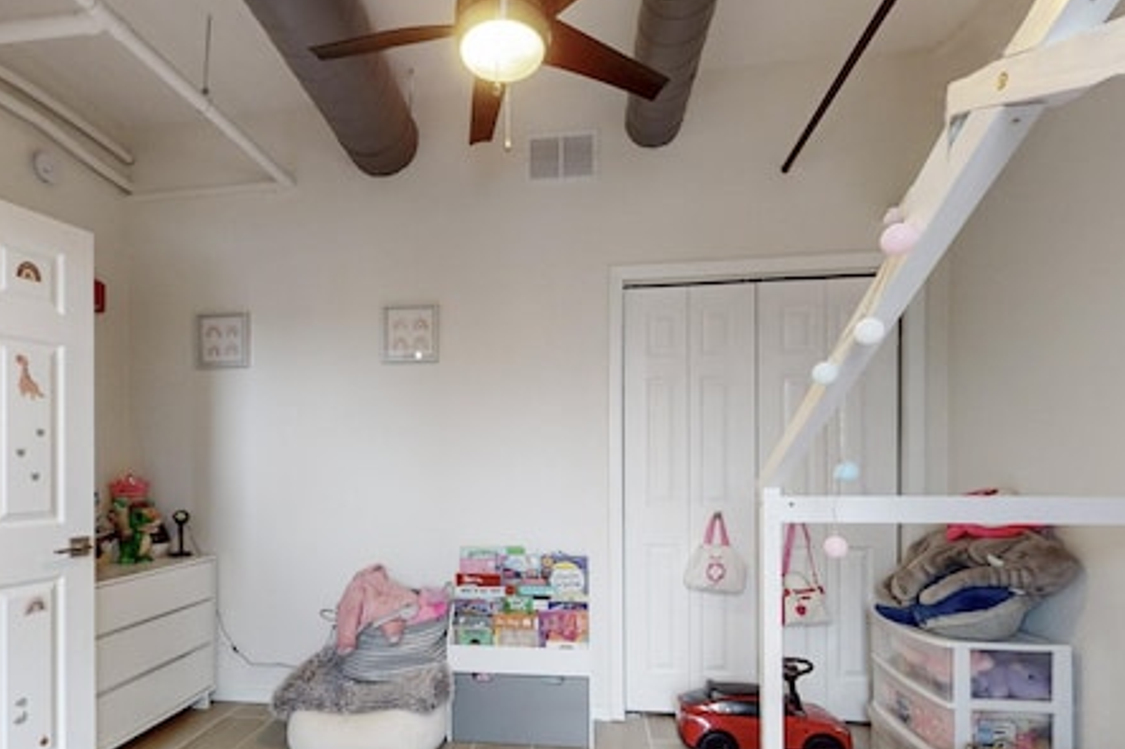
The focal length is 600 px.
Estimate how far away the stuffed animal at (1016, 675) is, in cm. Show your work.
Endpoints: (971, 673), (1052, 677)
Actual size ≈ 25.3 cm
Size in the image = √((1052 - 971)² + (677 - 673)²) = 81 px
Depth = focal length · actual size / size in the image = 600 · 25.3 / 81 = 187.4 cm
